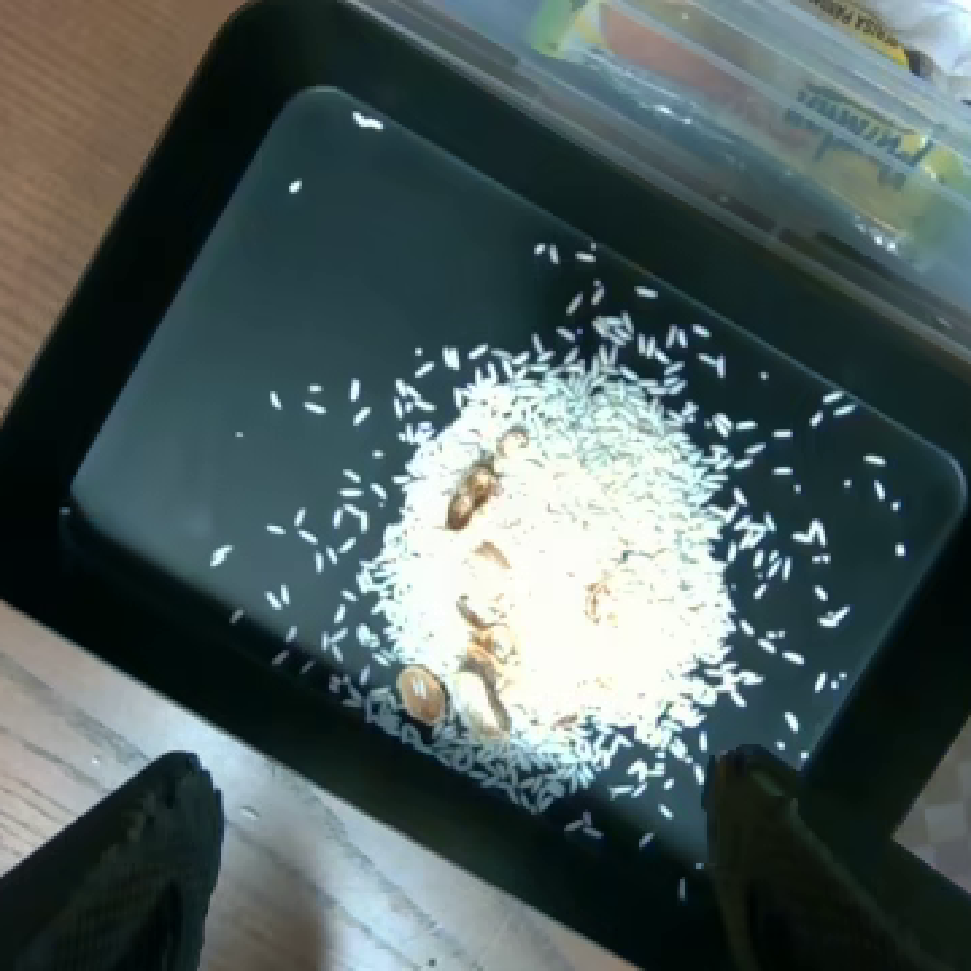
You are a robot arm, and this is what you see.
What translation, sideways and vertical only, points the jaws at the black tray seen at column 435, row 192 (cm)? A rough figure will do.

0 cm to the left and 3 cm up.

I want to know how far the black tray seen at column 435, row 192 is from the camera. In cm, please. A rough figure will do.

27 cm.

